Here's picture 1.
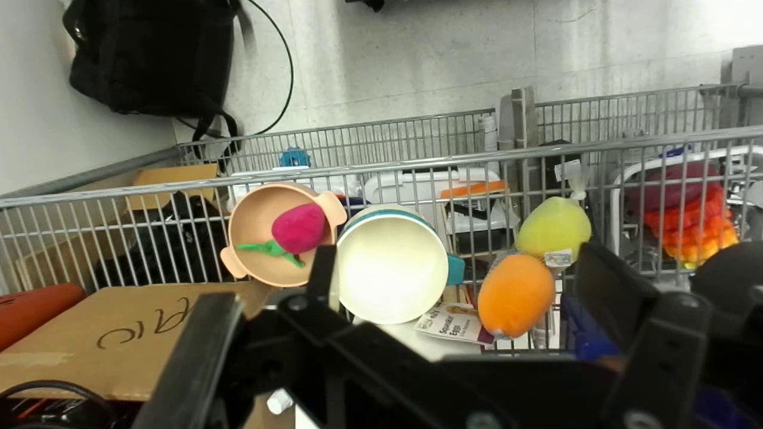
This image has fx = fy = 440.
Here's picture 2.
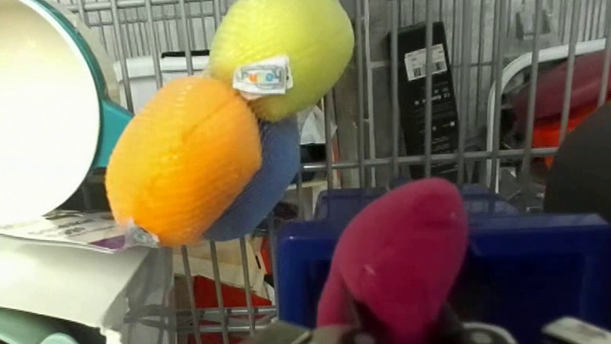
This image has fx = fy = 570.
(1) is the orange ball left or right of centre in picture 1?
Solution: right
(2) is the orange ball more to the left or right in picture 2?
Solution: left
